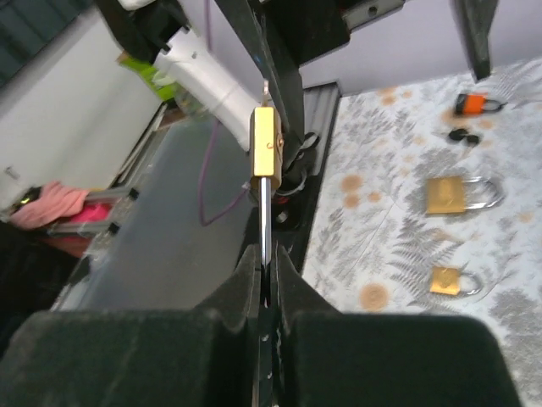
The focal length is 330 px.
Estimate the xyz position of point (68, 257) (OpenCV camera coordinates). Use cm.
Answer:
(-62.6, 15.4, 101.7)

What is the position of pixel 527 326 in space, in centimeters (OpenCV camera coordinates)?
(28.8, 13.4, 37.1)

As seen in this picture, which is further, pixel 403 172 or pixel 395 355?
pixel 403 172

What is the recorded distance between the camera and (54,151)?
2.211 m

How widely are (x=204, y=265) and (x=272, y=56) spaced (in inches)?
19.92

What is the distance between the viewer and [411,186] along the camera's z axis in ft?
1.775

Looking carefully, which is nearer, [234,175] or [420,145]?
[420,145]

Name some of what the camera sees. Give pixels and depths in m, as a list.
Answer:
- small brass padlock [262, 142]: 0.124 m

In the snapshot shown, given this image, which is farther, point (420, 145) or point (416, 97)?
point (416, 97)

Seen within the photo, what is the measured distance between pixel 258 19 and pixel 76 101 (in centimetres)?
264.3

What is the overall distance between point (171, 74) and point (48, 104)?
2221 mm

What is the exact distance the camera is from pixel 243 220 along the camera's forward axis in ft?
2.164

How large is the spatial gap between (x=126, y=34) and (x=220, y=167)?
1.298 ft

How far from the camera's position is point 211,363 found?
0.117 ft

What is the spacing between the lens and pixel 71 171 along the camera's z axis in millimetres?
2318

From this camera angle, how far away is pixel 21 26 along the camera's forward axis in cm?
219.5

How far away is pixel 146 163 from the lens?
963 millimetres

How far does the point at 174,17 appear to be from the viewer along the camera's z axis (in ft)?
1.487
